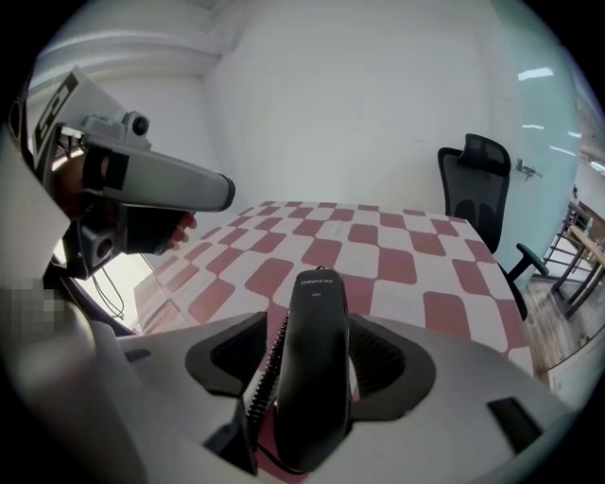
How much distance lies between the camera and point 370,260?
0.239 metres

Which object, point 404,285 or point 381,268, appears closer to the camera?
point 404,285

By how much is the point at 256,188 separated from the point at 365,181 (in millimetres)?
950

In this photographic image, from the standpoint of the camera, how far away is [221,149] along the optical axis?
1.151 meters

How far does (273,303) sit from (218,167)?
158.6 cm

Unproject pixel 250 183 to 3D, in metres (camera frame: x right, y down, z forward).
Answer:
(-0.517, -0.566, 1.266)

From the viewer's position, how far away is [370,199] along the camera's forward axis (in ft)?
3.023

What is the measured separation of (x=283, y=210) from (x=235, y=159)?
1.093m

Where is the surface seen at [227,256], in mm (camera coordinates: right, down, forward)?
(-181, 33, 313)

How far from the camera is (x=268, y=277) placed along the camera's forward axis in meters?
0.241

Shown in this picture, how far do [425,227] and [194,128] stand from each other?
5.742 ft

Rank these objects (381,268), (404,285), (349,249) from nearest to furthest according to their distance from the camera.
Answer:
(404,285) < (381,268) < (349,249)

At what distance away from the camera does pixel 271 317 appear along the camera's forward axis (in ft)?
0.584

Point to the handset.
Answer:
[314,378]

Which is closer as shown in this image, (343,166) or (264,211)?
(264,211)

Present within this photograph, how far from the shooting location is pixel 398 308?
0.517ft

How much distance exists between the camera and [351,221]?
36.4cm

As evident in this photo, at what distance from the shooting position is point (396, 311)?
0.510 feet
